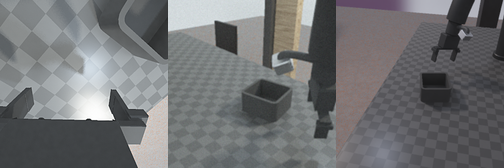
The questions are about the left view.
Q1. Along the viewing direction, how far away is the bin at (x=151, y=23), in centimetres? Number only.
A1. 17

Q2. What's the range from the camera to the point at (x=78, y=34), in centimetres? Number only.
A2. 16

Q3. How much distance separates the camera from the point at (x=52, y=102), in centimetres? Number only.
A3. 19

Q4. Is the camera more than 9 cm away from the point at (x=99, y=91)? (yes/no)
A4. yes

